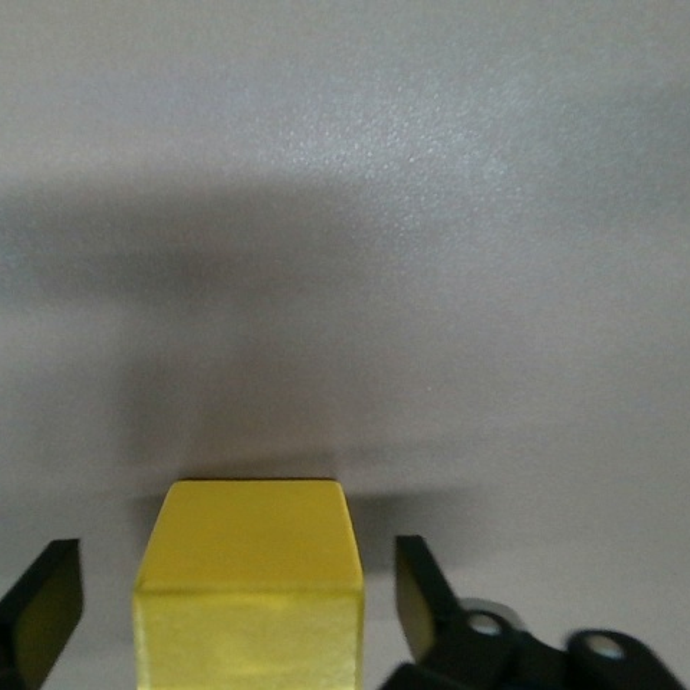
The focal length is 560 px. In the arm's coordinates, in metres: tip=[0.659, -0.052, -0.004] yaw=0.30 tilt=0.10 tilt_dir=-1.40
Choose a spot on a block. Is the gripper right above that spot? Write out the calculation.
Block: at (247, 590)
Going straight down, the gripper lands at: (238, 549)
Offset right in the picture ≈ 0.005 m
Offset up in the picture ≈ 0.018 m (measured parallel to the ground, though from here the point appears below the landing spot)
Picture right, in the arm's axes = (cos(yaw), sin(yaw)) = (cos(0.30), sin(0.30)) = (0.955, 0.296)
Picture up, in the arm's axes = (-sin(yaw), cos(yaw)) = (-0.296, 0.955)
Move = offset right × picture right + offset up × picture up = 0.005 × (0.955, 0.296) + 0.018 × (-0.296, 0.955) = (-0.001, 0.019) m
New position = tip + move = (0.659, -0.052) + (-0.001, 0.019) = (0.658, -0.033) m
Length of the move = √((-0.001)² + 0.019²) = 0.019 m
Lined up (within 0.02 m)? 0.019 < 0.02, so yes
